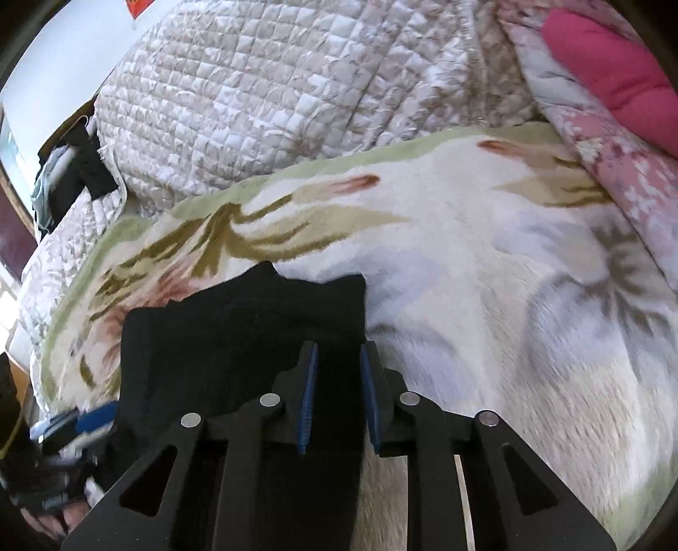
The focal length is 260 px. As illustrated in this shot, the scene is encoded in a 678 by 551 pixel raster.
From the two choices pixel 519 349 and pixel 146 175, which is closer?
pixel 519 349

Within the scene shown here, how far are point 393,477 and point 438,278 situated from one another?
124mm

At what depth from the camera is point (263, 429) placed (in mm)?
65

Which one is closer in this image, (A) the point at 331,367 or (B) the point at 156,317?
(A) the point at 331,367

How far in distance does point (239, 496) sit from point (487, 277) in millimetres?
168

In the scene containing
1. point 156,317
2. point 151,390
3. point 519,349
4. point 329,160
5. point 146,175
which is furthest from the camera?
point 146,175

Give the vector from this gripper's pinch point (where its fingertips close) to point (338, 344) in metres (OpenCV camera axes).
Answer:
(0.000, -0.004, 0.007)

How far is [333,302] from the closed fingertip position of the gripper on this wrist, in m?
0.04

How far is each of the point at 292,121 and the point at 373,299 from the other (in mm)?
326

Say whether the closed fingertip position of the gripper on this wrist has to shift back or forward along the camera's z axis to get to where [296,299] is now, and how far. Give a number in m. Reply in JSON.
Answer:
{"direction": "forward", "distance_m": 0.032}

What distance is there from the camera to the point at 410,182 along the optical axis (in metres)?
0.25

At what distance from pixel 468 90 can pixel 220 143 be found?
0.42m

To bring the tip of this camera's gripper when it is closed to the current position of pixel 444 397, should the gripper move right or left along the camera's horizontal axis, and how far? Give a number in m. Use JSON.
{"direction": "right", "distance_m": 0.053}

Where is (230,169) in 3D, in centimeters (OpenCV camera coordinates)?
(-19.2, -20.7, 41.1)

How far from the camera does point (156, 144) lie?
1.288 ft

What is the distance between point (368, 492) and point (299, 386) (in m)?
0.07

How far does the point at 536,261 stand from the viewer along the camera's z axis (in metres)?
0.12

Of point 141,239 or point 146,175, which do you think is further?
point 146,175

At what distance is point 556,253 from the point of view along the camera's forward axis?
4.68 inches

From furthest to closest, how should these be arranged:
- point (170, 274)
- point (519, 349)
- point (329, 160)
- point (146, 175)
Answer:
point (146, 175)
point (329, 160)
point (170, 274)
point (519, 349)

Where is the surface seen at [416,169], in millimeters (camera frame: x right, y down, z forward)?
(90, -128, 264)

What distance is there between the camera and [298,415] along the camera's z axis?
0.237ft

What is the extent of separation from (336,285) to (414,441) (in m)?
0.11

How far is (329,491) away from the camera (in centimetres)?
8.7

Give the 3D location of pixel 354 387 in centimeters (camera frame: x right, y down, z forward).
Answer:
(0.8, 5.1, 12.1)

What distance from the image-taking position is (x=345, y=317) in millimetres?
147

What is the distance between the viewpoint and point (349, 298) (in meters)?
0.16
